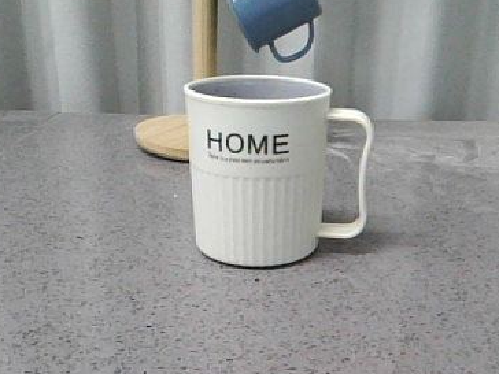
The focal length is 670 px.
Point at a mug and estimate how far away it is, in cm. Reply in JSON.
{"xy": [257, 126], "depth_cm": 35.4}
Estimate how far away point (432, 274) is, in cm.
39.4
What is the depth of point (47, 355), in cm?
30.2
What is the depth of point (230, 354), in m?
0.308
